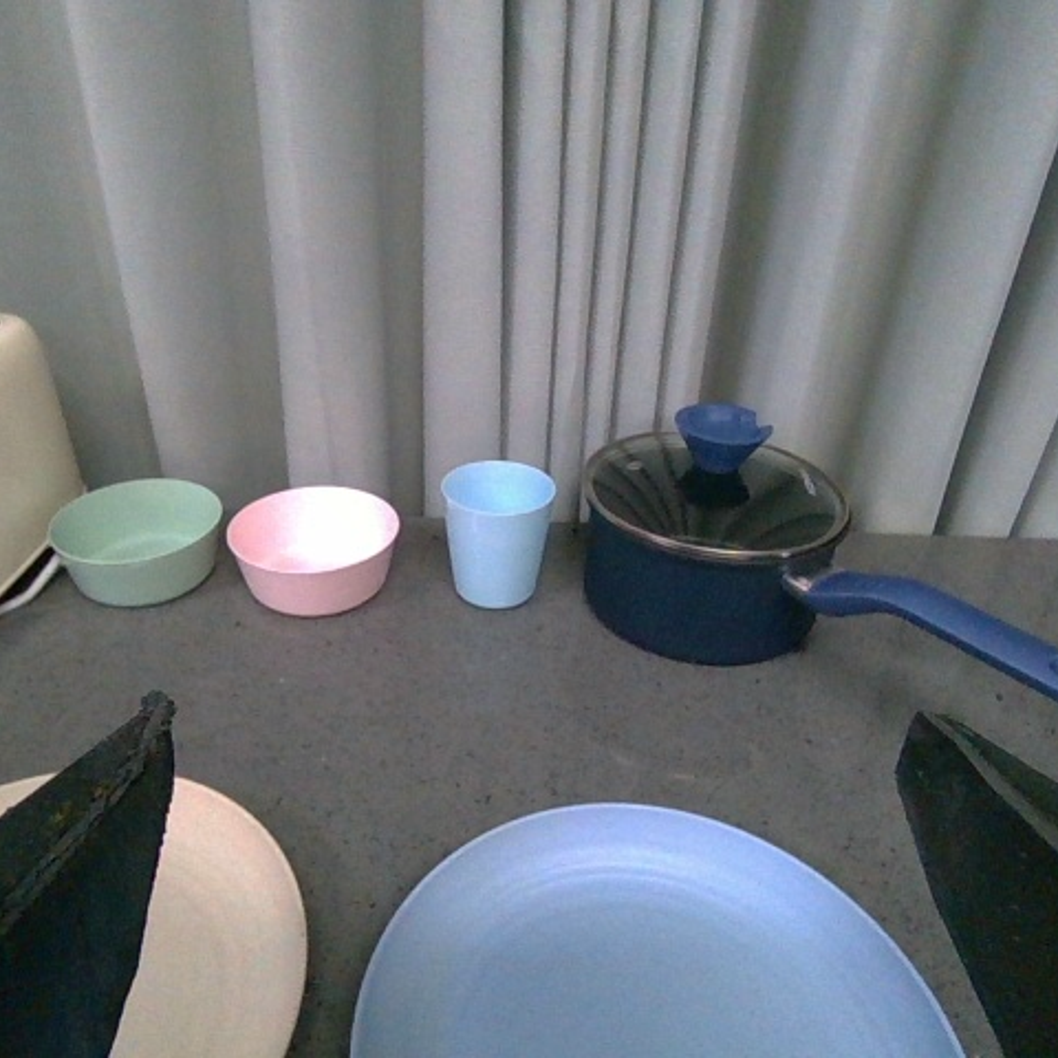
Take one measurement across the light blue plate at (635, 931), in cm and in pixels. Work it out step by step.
Real size ≈ 20.5 cm
Edge pixels: (386, 931), (882, 931)
Size in pixels = 882 - 386 = 496 px
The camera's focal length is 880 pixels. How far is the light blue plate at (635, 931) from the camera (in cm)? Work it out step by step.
Depth = focal length * real size / size in pixels = 880 * 20.5 / 496 = 36.4 cm
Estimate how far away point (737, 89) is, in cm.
53.1
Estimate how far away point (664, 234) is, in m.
0.575
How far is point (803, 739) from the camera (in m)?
0.497
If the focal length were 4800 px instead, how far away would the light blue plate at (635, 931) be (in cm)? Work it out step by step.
Depth = focal length * real size / size in pixels = 4800 * 20.5 / 496 = 198.4 cm
